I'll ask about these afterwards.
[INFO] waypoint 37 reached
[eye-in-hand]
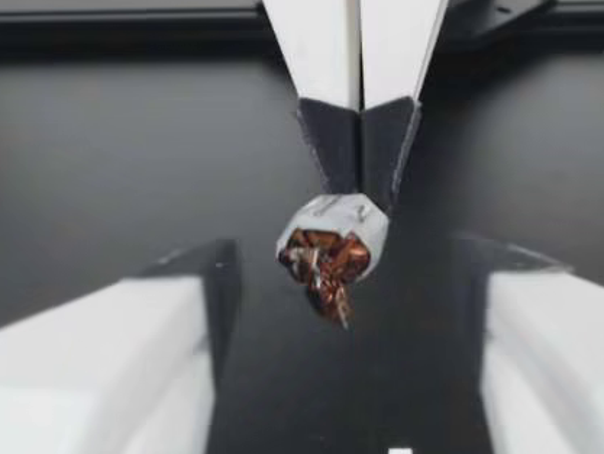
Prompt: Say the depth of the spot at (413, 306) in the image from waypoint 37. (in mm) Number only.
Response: 412

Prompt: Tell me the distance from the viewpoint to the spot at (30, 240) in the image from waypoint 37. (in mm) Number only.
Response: 475

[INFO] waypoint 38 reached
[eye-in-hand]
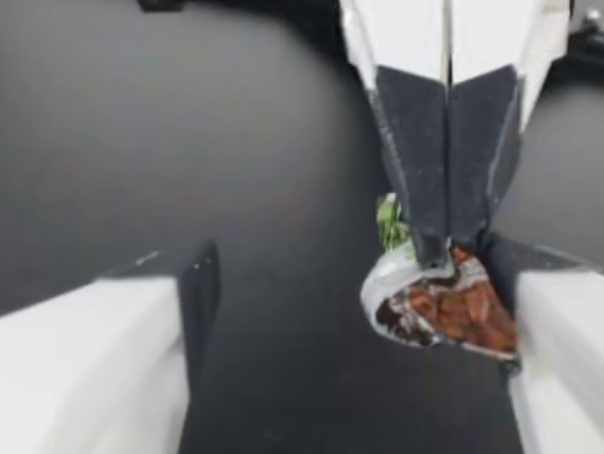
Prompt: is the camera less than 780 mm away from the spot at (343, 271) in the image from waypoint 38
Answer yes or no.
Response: Yes.

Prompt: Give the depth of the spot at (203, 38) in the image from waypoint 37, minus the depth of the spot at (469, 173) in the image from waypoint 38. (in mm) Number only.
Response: 492

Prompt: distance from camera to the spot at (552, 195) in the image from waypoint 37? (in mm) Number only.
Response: 465

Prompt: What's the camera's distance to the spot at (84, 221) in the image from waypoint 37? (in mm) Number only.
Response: 483

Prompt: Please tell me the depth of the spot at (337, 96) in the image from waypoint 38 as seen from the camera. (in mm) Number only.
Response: 521

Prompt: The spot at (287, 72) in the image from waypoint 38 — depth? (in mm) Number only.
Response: 534

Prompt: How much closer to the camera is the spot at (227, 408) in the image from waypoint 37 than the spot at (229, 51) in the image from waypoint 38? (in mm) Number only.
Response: 166

